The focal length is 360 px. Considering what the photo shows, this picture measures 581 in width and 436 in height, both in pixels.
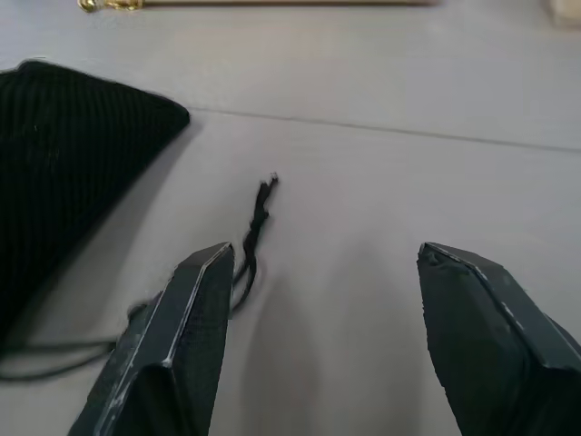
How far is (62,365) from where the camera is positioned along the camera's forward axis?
0.107 meters

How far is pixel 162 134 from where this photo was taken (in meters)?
0.176

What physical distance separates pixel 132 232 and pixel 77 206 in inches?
0.95

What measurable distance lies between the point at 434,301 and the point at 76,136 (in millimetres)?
152

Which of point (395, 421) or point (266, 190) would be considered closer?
point (395, 421)

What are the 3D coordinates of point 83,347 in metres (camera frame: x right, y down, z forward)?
(-0.064, 0.041, 0.111)

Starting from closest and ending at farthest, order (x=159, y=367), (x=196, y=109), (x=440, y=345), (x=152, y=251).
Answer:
(x=159, y=367)
(x=440, y=345)
(x=152, y=251)
(x=196, y=109)

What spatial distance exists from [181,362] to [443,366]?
5.9cm

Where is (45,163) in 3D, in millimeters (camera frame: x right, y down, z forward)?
(-96, -22, 140)

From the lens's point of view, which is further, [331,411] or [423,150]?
[423,150]

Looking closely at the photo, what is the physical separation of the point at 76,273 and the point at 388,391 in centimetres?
11.5

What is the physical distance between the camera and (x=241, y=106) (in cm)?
18.8

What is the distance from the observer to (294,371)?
10.4 cm

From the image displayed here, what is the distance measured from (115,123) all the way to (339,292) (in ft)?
0.419

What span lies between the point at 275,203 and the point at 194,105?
8.3cm

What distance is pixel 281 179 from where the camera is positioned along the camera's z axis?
0.508ft

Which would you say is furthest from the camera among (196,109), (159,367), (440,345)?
(196,109)

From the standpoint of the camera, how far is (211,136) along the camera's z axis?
0.177m

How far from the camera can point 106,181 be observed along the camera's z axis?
153mm

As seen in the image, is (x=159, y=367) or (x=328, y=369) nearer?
(x=159, y=367)

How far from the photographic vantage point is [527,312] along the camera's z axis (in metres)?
0.063

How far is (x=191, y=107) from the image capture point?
19.1 centimetres

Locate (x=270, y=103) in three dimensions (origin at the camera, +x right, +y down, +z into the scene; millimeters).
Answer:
(-9, -61, 188)
